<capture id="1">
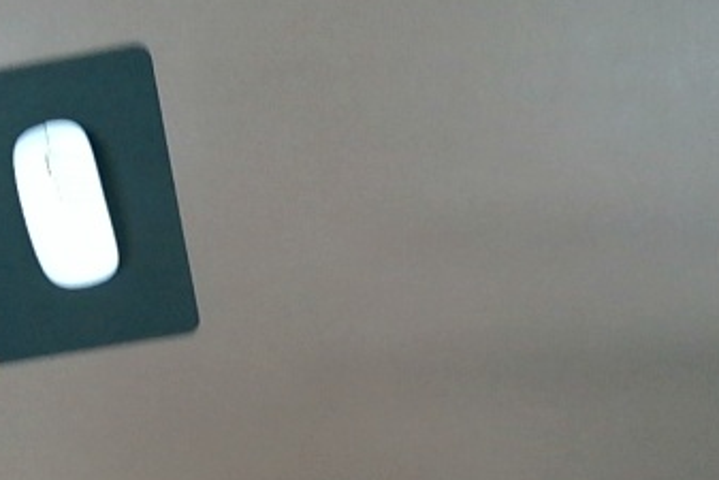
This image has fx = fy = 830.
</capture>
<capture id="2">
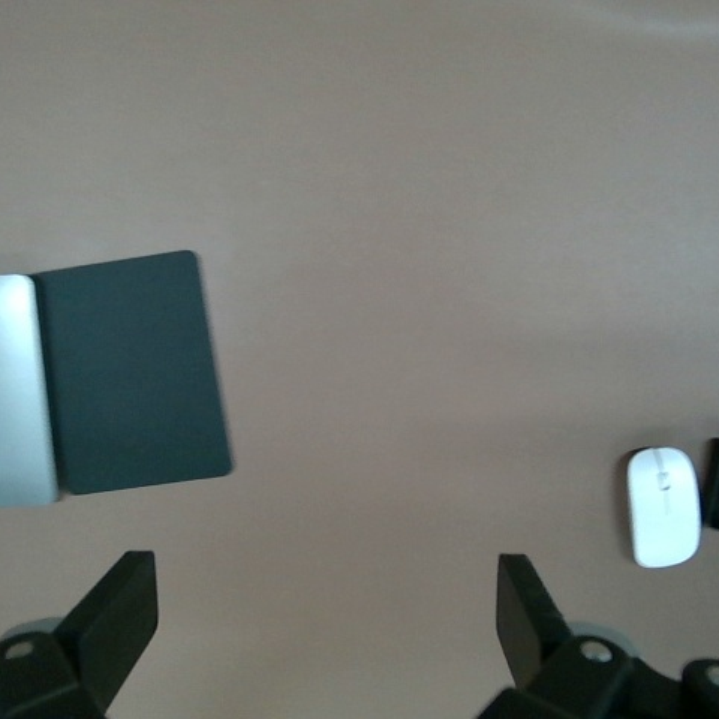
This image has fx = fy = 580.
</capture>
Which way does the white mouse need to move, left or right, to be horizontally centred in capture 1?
right

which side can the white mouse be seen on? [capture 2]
right

